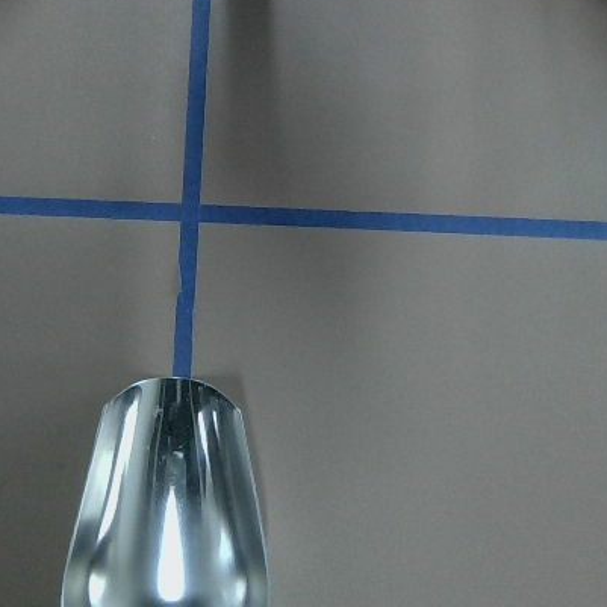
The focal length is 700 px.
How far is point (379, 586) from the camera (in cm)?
36.5
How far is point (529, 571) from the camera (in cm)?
36.6
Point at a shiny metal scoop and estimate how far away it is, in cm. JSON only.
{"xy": [168, 535], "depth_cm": 34.1}
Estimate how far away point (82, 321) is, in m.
0.380
